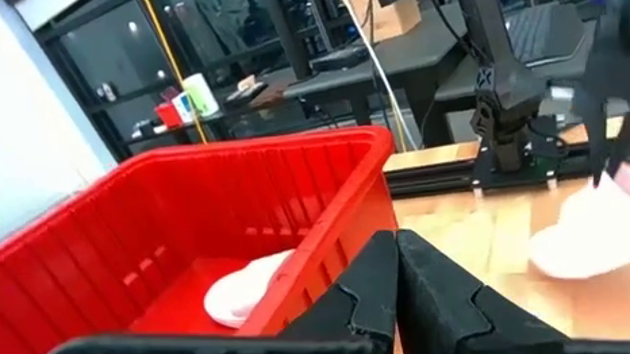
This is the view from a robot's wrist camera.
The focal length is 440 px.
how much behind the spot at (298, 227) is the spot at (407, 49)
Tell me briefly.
0.47 metres more distance.
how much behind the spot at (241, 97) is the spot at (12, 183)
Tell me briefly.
1.84 metres more distance.
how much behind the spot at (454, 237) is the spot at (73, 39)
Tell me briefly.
4.28 metres more distance.
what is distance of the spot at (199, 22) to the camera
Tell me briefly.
Roughly 4.38 metres.
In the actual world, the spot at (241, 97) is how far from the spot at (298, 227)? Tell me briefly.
Approximately 1.92 metres.
